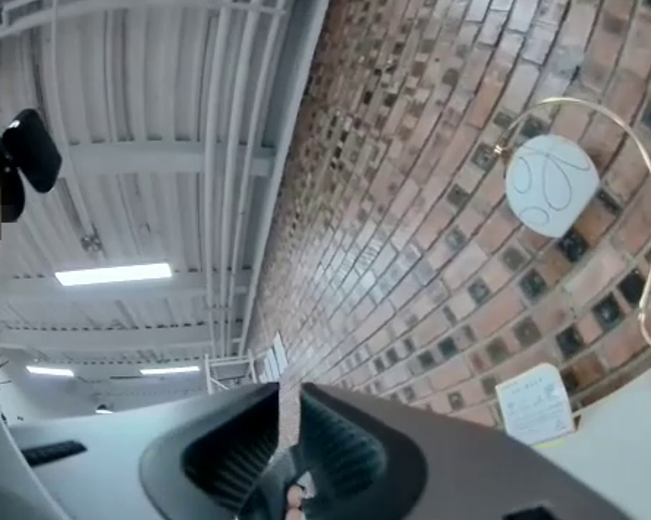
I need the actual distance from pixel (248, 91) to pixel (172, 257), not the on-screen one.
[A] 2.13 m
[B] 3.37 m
[A] 2.13 m
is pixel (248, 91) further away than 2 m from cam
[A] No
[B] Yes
[A] No
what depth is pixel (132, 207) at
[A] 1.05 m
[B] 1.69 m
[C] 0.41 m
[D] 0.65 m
[B] 1.69 m
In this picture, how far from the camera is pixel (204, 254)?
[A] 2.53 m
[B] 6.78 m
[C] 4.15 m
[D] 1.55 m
[A] 2.53 m
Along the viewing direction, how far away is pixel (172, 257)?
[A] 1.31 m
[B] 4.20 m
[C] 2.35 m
[C] 2.35 m
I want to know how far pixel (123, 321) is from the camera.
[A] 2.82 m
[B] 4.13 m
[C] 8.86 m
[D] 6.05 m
[A] 2.82 m
